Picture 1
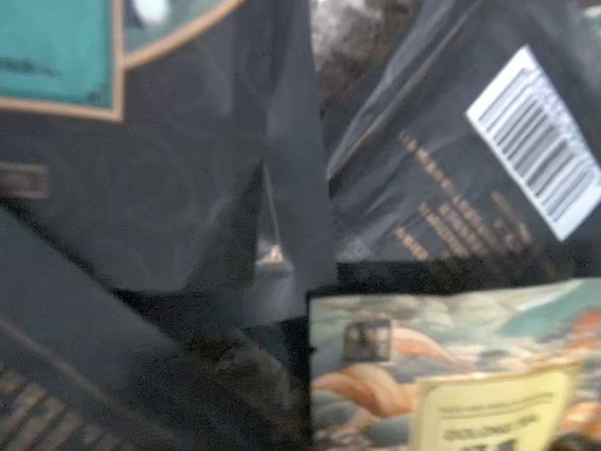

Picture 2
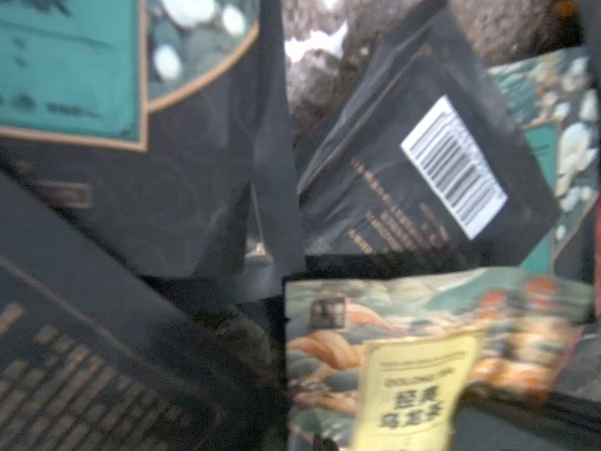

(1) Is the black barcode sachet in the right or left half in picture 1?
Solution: Right
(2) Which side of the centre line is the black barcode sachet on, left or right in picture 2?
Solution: Right
